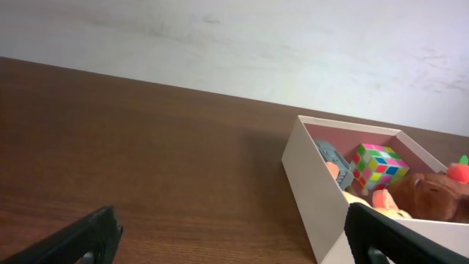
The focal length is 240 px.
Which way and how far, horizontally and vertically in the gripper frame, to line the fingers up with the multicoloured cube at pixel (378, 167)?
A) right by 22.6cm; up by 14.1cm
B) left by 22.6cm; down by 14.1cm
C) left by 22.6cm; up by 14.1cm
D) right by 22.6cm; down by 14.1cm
D)
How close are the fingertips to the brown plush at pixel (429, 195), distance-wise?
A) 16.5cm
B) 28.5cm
B)
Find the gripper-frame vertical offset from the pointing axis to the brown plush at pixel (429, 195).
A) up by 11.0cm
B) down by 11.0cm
B)
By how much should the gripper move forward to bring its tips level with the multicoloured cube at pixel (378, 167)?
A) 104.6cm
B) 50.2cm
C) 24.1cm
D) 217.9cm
C)
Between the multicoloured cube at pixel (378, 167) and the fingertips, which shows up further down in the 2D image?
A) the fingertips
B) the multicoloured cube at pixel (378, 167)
A)
